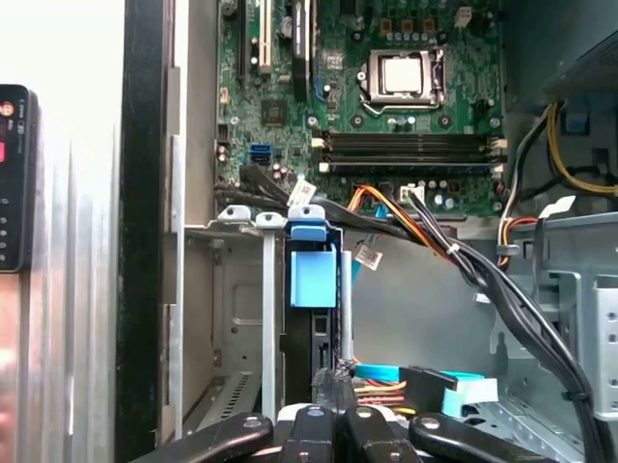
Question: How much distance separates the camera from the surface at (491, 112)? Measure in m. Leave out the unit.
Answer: 0.327

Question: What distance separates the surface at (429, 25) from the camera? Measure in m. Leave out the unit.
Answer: 0.325

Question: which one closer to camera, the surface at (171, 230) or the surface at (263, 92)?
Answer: surface at (171, 230)

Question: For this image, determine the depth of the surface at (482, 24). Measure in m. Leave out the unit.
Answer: 0.330

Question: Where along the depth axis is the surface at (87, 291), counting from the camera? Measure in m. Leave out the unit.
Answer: 0.336

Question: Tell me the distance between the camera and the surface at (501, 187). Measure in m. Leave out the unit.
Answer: 0.317

